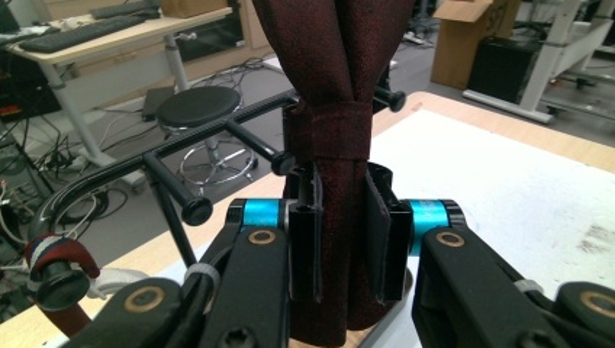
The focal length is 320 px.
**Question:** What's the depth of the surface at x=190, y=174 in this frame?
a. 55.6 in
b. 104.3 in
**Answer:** a.

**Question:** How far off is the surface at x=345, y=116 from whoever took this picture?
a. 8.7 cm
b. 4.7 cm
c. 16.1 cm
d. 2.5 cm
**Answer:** a.

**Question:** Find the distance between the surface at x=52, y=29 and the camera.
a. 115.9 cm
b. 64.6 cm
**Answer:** a.

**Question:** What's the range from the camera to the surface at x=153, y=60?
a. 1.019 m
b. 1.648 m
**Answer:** b.

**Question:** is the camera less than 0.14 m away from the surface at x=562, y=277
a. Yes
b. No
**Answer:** b.

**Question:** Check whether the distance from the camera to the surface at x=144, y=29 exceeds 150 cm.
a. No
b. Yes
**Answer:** a.

